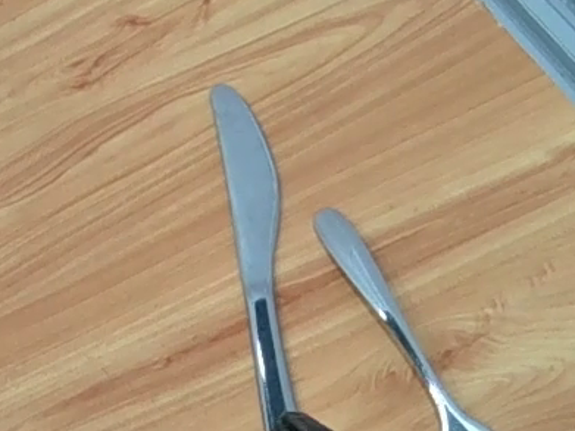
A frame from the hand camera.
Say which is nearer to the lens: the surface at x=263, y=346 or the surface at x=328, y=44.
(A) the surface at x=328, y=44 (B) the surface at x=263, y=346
(B) the surface at x=263, y=346

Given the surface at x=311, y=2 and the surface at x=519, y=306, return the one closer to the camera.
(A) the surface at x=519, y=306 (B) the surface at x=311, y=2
(A) the surface at x=519, y=306

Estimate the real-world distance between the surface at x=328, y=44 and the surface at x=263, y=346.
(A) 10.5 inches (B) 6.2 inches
(B) 6.2 inches

